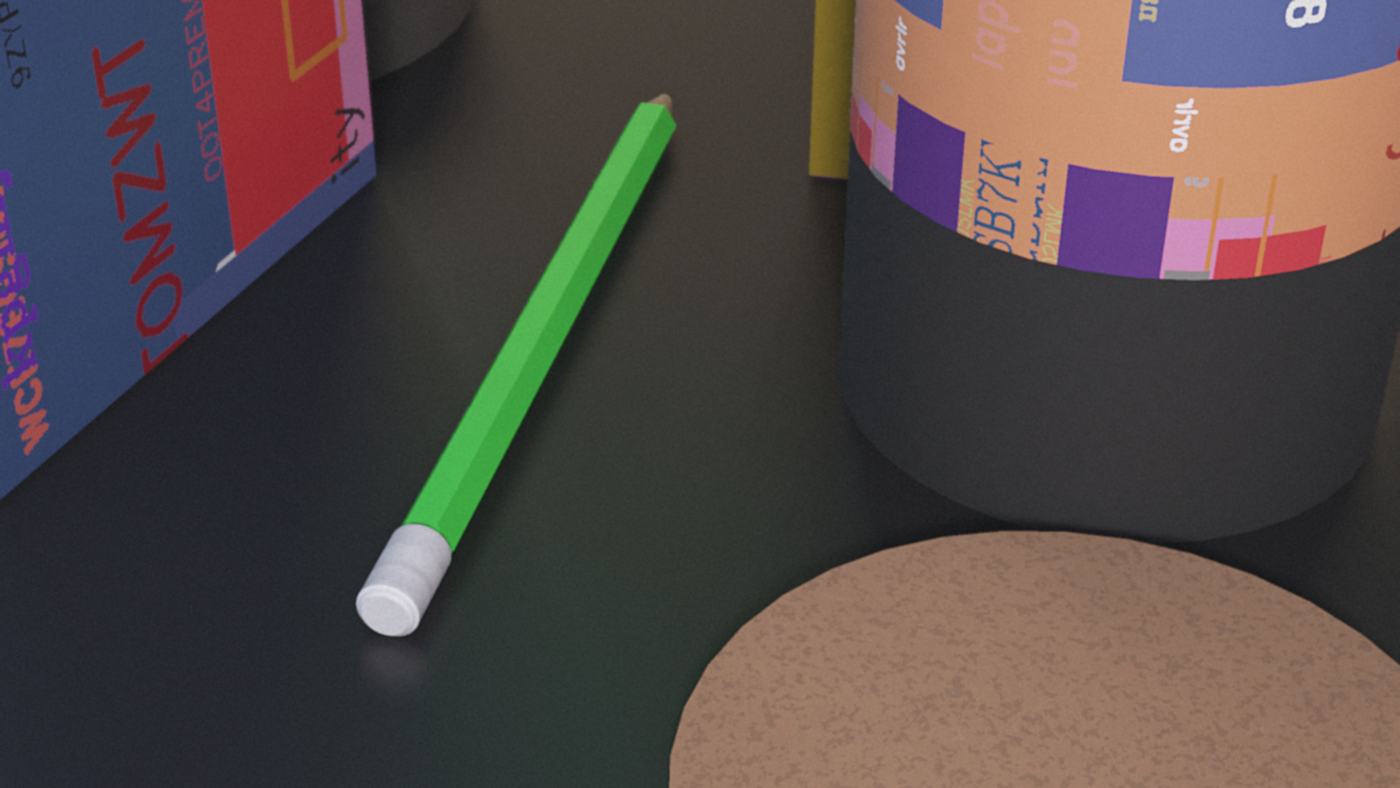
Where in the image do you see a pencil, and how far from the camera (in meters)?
[511, 384], 0.304 meters

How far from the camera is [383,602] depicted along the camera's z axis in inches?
10.59

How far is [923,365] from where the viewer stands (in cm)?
28.9

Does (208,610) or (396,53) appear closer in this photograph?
(208,610)

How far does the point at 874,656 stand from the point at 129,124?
4.84 inches

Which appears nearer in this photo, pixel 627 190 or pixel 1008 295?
pixel 1008 295

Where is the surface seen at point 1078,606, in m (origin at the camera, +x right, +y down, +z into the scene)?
(0.046, 0.026, 0.272)

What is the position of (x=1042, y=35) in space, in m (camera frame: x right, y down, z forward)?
(0.039, -0.041, 0.254)

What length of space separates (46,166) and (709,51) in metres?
0.15

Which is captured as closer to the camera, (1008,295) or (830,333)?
(1008,295)

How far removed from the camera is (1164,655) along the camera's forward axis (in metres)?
0.27

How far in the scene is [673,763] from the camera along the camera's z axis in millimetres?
250

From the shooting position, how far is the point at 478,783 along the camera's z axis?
253mm

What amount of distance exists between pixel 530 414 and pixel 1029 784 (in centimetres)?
9.7

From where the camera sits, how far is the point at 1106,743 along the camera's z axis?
0.25 meters

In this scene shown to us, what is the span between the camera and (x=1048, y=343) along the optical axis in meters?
0.28

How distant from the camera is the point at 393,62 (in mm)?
397

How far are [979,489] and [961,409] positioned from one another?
0.47 inches
